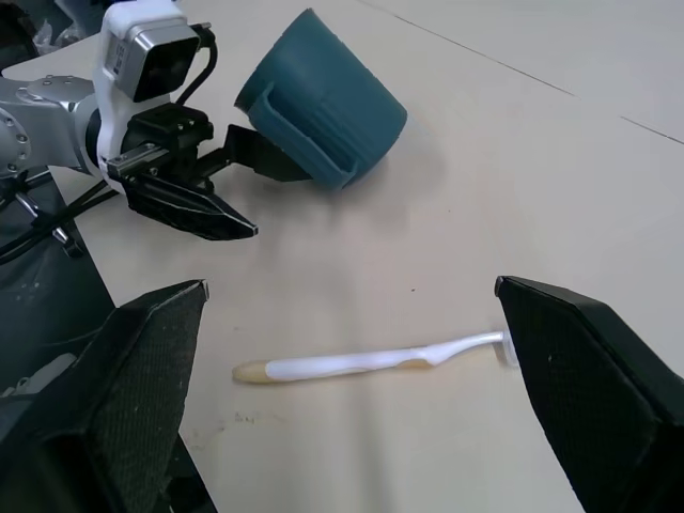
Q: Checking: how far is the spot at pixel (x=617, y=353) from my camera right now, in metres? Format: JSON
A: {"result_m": 0.064}
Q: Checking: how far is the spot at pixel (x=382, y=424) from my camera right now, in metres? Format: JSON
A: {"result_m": 0.228}
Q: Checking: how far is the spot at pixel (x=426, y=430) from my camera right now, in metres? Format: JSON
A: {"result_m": 0.222}
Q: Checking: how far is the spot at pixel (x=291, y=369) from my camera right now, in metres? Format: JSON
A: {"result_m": 0.244}
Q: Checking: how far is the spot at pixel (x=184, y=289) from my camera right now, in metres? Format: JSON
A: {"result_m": 0.090}
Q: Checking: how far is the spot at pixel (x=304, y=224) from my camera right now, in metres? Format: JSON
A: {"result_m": 0.320}
